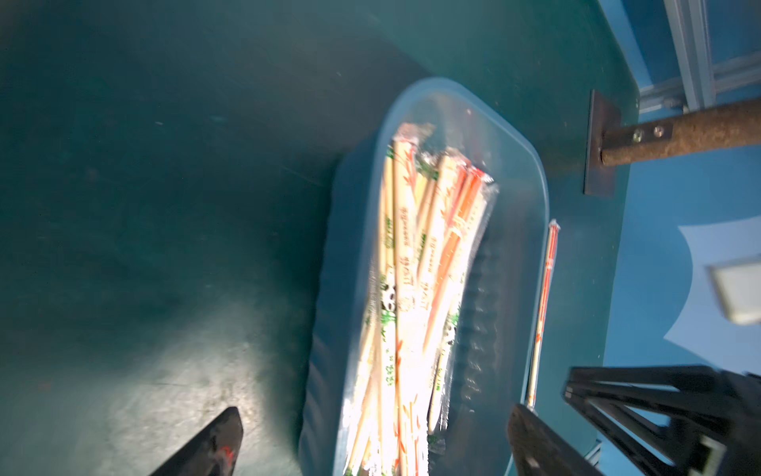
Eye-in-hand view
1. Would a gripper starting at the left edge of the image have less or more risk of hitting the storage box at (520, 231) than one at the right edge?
less
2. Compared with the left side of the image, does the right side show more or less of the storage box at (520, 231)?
more
